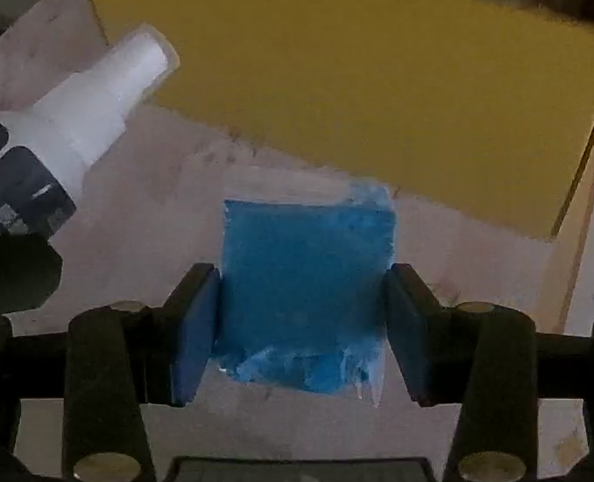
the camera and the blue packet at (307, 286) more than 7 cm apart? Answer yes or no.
yes
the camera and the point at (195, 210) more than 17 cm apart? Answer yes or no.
yes
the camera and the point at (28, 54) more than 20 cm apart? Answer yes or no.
yes
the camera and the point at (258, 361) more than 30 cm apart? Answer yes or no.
no
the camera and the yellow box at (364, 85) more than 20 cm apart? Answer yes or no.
yes
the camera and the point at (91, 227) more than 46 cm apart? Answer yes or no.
no
